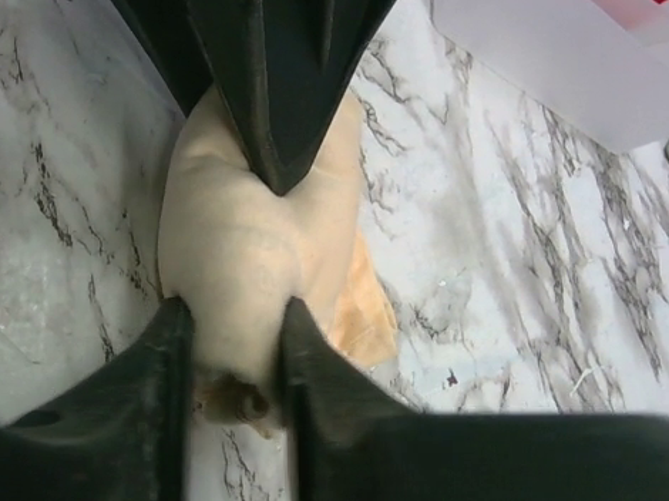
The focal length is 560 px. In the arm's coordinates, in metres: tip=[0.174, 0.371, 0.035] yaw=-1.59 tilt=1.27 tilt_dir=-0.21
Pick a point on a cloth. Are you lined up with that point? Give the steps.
Cloth: pixel (245, 249)
Going straight down, the gripper lands at: (241, 313)
Gap right in the image ≈ -0.009 m
Gap up in the image ≈ 0.012 m
Image right, in the arm's axes = (cos(yaw), sin(yaw)) = (cos(-1.59), sin(-1.59)) = (-0.019, -1.000)
Image up, in the arm's axes = (-sin(yaw), cos(yaw)) = (1.000, -0.019)
Move = gap right × image right + gap up × image up = -0.009 × (-0.019, -1.000) + 0.012 × (1.000, -0.019) = (0.012, 0.009) m
New position = tip + move = (0.174, 0.371) + (0.012, 0.009) = (0.186, 0.380) m
Length of the move = √(0.012² + 0.009²) = 0.015 m
Lined up (within 0.02 m)? 0.015 < 0.02, so yes
